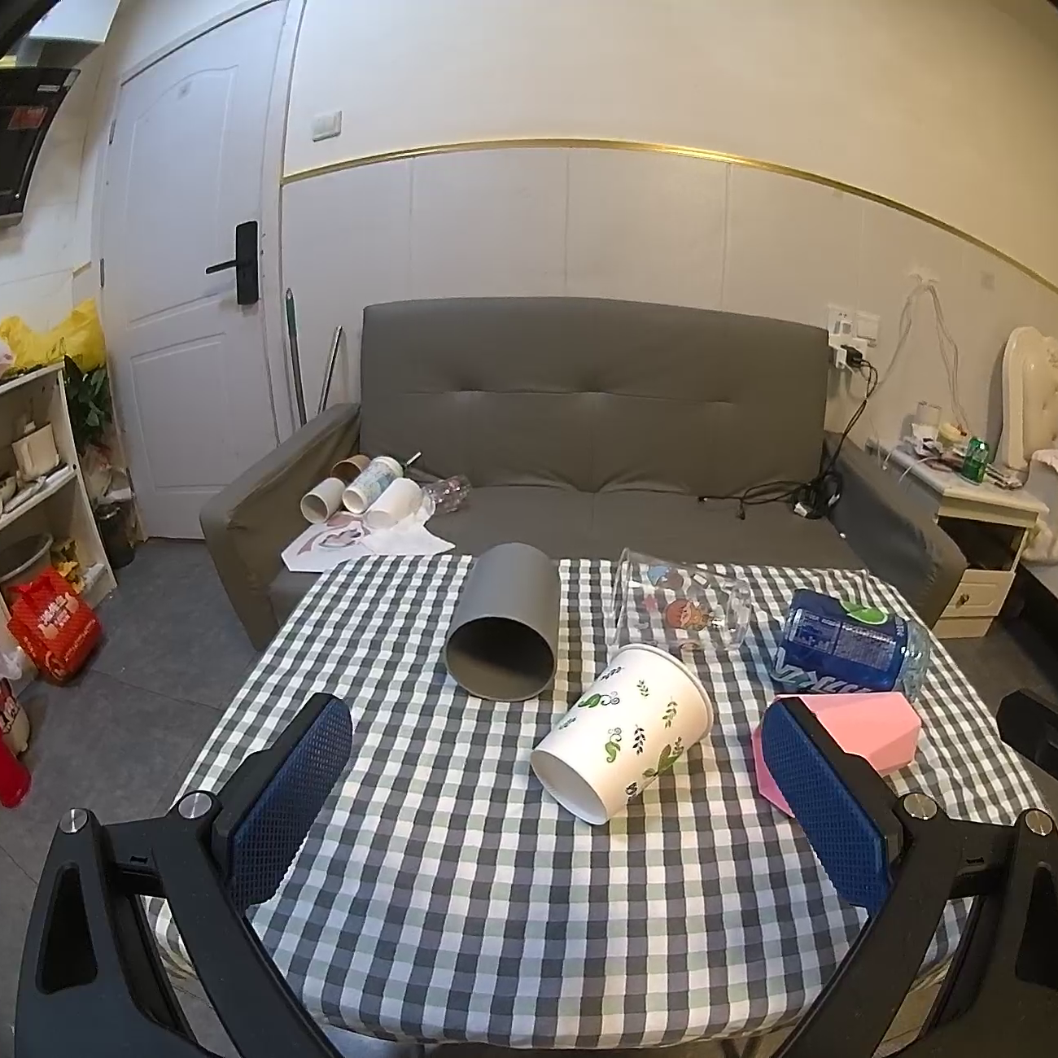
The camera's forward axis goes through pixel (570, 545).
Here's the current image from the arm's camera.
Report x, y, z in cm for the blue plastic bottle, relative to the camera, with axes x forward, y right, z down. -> [28.8, 18.7, 6.0]
